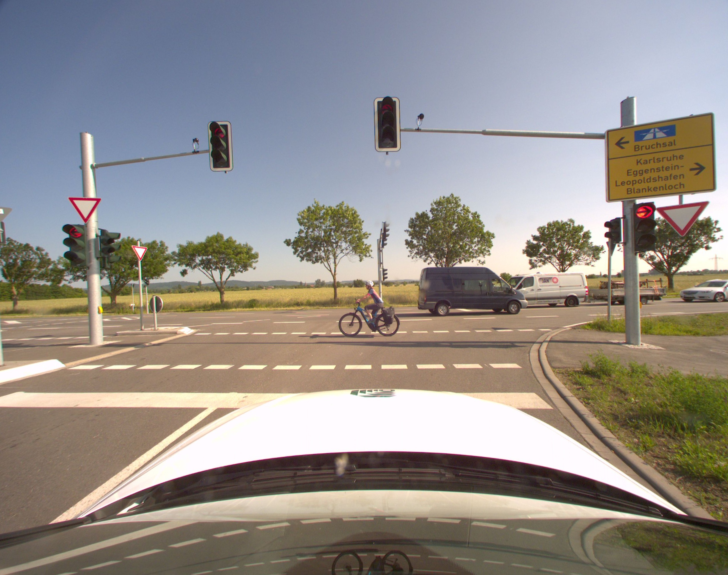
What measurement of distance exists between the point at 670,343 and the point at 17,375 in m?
14.1

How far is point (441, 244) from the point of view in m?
32.8

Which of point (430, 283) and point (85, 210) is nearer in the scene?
point (85, 210)

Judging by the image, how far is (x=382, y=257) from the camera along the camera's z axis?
81.6 ft

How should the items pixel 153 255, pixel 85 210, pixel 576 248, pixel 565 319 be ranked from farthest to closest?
pixel 153 255
pixel 576 248
pixel 565 319
pixel 85 210

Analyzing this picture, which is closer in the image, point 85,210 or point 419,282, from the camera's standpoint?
point 85,210

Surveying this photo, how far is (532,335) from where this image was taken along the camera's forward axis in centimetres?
794

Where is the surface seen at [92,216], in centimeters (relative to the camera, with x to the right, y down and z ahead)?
(-802, -200, 789)

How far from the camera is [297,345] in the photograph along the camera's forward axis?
7309 mm

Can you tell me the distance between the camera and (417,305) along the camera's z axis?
14229 mm

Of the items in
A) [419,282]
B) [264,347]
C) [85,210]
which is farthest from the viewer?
[419,282]

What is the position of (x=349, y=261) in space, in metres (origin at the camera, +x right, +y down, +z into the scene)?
(-2.29, -2.88, 32.36)

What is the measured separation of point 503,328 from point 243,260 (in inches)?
1276

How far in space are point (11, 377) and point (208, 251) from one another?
96.0ft

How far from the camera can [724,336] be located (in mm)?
7788

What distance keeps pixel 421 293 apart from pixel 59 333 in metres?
15.6

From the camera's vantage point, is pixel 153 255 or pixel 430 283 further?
pixel 153 255

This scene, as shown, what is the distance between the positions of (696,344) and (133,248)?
17.1m

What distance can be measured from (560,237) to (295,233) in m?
31.0

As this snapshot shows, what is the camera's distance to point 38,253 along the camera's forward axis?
3657 centimetres

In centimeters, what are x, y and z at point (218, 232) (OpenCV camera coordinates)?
(-1843, -646, 3323)

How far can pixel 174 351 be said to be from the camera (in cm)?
671

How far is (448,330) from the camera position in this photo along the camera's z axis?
9.10 m
